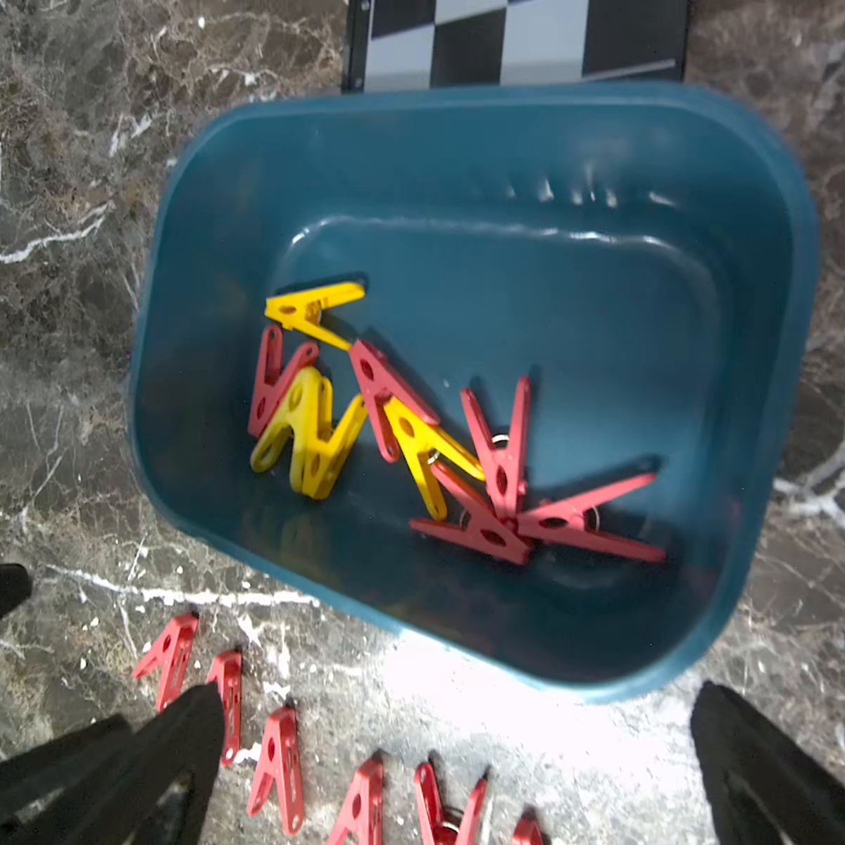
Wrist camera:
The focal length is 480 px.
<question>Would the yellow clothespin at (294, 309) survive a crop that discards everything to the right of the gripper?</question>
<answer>Yes.</answer>
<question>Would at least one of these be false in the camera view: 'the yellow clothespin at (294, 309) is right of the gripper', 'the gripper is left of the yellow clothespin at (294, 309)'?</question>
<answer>Yes.</answer>
